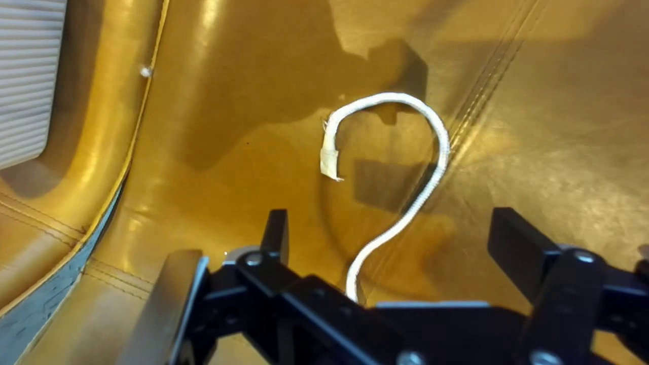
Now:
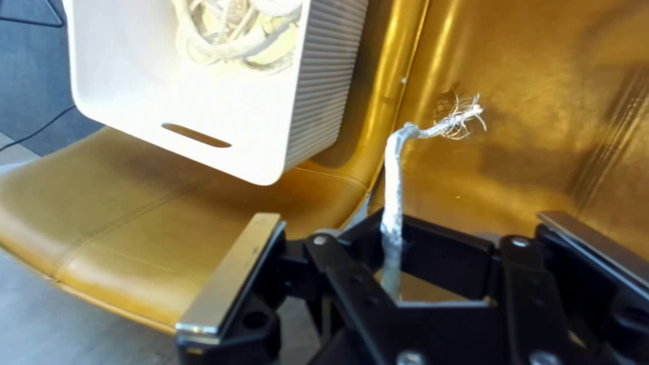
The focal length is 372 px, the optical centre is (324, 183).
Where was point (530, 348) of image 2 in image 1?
on the gripper
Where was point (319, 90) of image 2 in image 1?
out of view
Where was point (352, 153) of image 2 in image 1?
[65, 176]
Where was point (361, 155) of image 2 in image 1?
[79, 183]
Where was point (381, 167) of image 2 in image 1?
[112, 203]
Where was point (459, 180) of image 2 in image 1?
[225, 236]
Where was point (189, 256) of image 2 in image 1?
out of view
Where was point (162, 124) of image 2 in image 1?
out of view
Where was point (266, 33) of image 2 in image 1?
out of view
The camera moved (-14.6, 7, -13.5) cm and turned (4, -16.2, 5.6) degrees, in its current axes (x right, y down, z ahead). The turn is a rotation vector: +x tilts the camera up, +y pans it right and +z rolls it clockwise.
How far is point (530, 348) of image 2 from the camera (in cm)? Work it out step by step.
In image 1: it moves with the camera, so can't triangulate
Depth: about 7.1 cm
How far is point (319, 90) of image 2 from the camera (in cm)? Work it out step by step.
In image 1: out of view, so can't triangulate
Depth: about 36.1 cm
